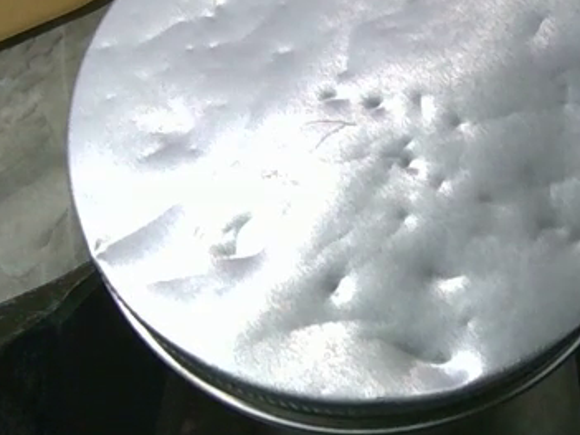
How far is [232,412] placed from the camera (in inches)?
5.77

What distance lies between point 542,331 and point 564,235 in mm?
12

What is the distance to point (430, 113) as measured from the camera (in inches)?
3.66

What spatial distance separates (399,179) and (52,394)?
2.01 inches

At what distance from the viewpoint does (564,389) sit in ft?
0.460

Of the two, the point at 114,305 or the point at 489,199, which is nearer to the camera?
the point at 489,199

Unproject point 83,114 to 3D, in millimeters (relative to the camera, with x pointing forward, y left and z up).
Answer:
(100, 27, 14)

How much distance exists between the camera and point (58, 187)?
0.170 meters

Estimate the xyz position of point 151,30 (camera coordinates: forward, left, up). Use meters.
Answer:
(0.104, 0.019, 0.027)

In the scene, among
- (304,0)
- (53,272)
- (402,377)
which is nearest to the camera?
(402,377)

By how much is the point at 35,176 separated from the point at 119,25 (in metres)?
0.076

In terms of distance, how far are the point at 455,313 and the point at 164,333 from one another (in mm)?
34

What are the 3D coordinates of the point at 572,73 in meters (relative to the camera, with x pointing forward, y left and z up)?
(0.093, -0.039, 0.020)

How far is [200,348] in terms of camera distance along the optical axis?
8.6 cm

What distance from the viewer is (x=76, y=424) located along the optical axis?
0.104 meters

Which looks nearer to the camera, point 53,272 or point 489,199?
point 489,199

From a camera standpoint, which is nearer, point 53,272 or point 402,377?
point 402,377

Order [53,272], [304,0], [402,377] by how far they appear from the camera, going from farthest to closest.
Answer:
[53,272] > [304,0] > [402,377]

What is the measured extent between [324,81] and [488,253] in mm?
32

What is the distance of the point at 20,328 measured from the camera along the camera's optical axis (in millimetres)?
97

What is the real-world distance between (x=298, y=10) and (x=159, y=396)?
7.3cm

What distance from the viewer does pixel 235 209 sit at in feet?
0.301

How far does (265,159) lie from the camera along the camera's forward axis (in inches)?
3.69
